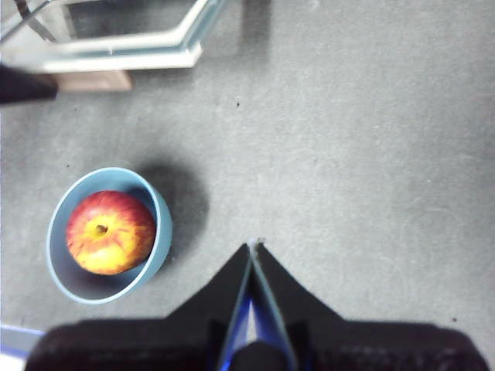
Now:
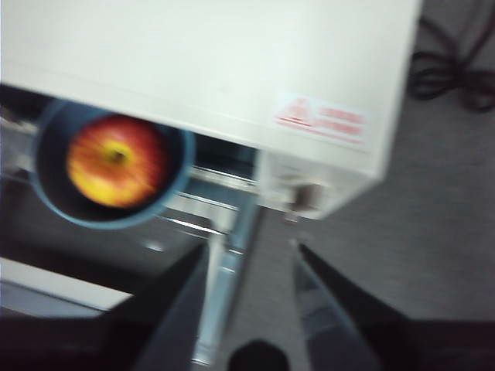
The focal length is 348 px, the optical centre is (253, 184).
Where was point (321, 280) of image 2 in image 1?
on the gripper
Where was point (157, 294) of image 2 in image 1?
on the gripper
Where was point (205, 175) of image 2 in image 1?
out of view
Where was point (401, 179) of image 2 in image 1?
out of view
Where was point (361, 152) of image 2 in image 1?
out of view
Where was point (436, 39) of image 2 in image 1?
out of view
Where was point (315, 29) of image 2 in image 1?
out of view
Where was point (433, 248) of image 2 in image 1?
out of view
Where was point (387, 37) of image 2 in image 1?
out of view
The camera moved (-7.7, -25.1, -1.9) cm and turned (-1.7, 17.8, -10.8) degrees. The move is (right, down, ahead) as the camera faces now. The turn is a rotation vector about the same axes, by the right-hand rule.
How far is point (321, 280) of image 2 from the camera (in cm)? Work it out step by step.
In image 1: it moves with the camera, so can't triangulate
Depth by eye ≈ 9.9 cm
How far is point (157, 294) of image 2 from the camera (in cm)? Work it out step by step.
In image 1: it moves with the camera, so can't triangulate
Depth by eye ≈ 8.9 cm
